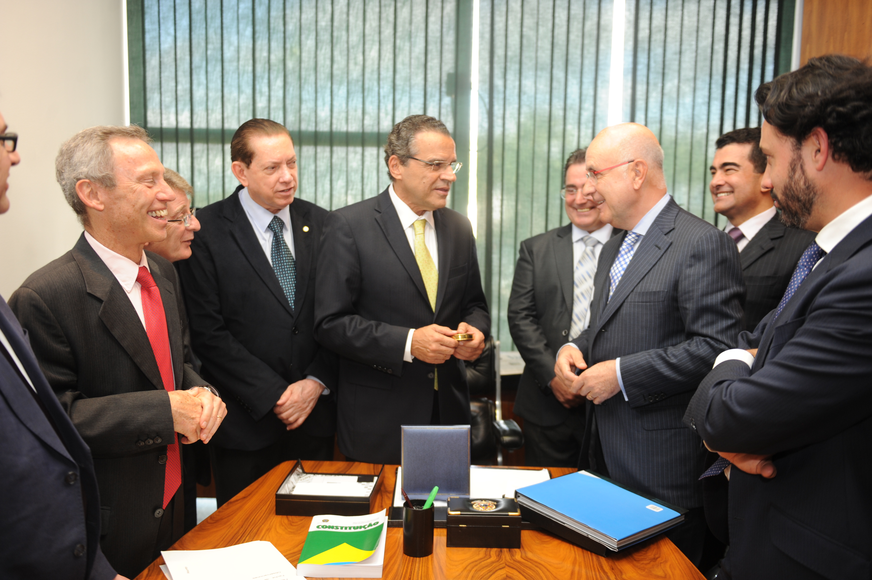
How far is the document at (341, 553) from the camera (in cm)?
167.3
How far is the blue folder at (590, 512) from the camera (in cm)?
182.8
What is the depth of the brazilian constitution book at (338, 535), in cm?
167.3
